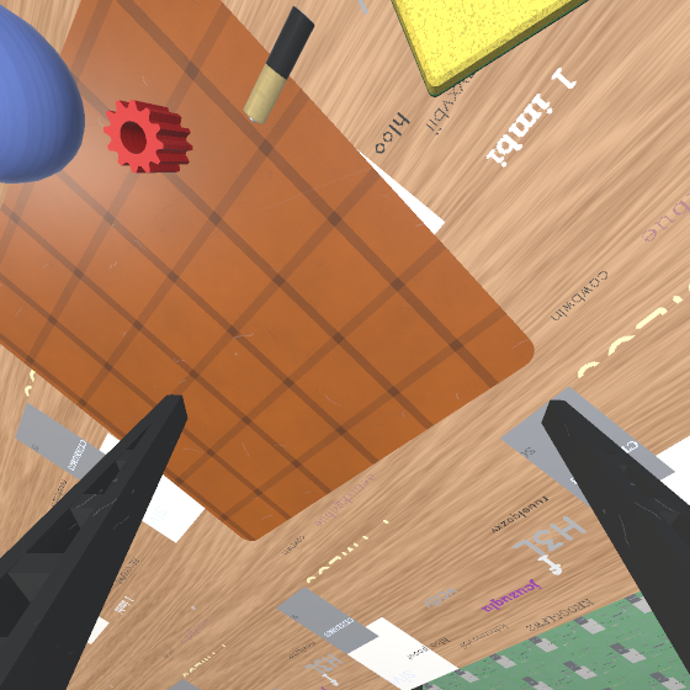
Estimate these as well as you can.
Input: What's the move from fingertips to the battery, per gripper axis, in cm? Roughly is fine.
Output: 3 cm to the left / 9 cm up / 11 cm forward
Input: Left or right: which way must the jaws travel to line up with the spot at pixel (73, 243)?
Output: left
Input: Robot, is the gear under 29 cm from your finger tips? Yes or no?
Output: yes
